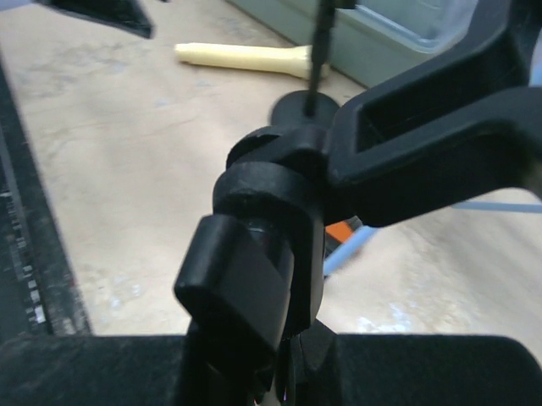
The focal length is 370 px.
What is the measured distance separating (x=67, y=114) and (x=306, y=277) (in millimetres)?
555

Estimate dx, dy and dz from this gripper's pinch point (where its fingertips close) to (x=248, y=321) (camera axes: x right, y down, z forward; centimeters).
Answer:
(-0.3, -2.0, -9.1)

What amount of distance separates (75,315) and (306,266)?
1.268ft

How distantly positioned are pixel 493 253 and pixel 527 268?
0.041 meters

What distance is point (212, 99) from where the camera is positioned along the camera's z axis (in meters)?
0.549

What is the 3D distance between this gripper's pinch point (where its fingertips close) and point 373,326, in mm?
278

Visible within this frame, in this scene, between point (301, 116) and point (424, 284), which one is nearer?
point (424, 284)

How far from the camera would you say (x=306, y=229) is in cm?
7.4

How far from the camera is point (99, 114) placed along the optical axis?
0.527m

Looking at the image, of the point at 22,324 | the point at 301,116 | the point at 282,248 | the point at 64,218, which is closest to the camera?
the point at 282,248

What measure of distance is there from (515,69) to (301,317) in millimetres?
74

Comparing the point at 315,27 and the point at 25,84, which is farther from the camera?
the point at 25,84

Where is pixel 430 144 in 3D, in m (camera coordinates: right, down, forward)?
(0.027, -0.010, 0.062)

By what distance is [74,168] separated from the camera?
478 millimetres

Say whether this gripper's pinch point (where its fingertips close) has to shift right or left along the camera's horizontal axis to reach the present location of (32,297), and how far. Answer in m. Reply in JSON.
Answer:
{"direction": "left", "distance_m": 0.253}

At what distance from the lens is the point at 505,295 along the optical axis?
40.6 cm

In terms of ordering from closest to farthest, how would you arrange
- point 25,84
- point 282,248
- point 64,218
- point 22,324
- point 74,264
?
1. point 282,248
2. point 22,324
3. point 74,264
4. point 64,218
5. point 25,84

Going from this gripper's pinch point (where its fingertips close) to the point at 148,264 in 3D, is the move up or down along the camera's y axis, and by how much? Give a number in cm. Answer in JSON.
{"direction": "down", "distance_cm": 3.1}

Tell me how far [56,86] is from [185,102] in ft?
0.652

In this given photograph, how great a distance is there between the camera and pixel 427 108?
0.273 feet

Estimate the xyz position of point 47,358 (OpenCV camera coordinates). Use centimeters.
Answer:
(-2.0, 1.4, 3.3)

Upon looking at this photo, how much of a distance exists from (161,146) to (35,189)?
164mm

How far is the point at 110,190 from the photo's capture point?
1.515 feet

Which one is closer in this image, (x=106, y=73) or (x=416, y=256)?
(x=416, y=256)

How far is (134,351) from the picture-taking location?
0.109ft

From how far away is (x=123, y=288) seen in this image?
39.8cm

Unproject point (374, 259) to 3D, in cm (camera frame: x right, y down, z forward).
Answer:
(12.0, 6.5, 42.4)
